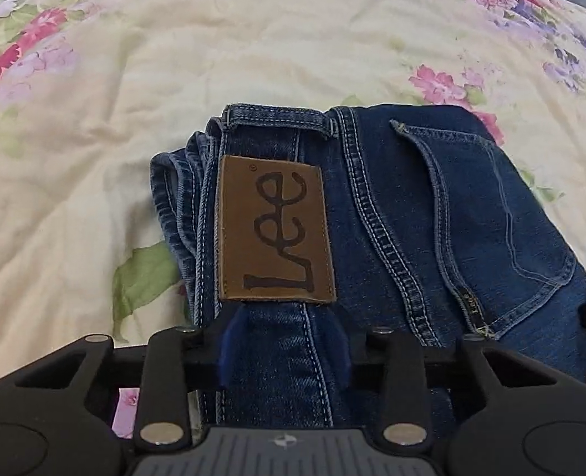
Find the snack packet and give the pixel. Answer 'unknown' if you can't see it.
unknown
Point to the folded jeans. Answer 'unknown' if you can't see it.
(392, 221)
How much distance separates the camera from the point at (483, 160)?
Looks like 0.270 m.
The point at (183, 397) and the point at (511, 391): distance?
It's about 0.063 m.
